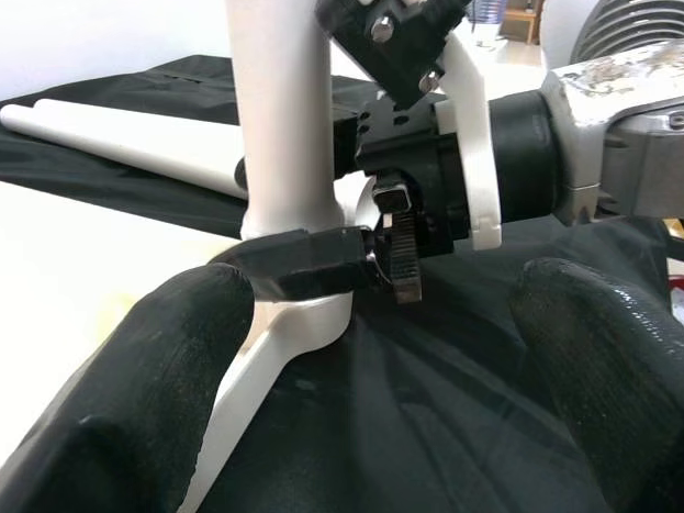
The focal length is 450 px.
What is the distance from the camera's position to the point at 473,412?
0.591ft

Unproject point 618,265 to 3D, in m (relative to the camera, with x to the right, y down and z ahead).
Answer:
(0.166, 0.005, 0.259)

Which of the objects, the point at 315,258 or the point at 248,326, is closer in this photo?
the point at 248,326

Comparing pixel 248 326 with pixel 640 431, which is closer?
pixel 640 431

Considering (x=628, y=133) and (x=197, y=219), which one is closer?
(x=628, y=133)

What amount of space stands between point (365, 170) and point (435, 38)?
53 mm

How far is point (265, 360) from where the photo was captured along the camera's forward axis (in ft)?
0.541

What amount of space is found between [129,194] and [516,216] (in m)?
0.251

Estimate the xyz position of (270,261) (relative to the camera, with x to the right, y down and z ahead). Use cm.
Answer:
(-2.3, 0.2, 14.7)

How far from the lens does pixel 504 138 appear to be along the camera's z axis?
0.145m

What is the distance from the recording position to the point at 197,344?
71 mm

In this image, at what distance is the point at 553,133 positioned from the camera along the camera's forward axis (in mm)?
142

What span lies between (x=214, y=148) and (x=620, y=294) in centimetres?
28.6

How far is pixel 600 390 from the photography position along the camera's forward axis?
6.9 cm

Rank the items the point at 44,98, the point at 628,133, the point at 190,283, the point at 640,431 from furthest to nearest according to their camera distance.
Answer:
the point at 44,98 → the point at 628,133 → the point at 190,283 → the point at 640,431

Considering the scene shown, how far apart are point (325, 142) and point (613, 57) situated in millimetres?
102

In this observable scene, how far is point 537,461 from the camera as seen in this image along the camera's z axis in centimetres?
16.3

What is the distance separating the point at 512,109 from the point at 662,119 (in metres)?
0.043

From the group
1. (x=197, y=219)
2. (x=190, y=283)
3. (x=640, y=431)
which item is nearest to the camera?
(x=640, y=431)

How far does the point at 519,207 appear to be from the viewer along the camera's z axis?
153 millimetres

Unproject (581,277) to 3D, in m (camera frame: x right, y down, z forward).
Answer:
(0.044, 0.004, 0.080)

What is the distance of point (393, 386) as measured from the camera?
7.46 inches

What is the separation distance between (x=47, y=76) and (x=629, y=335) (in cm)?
55.8
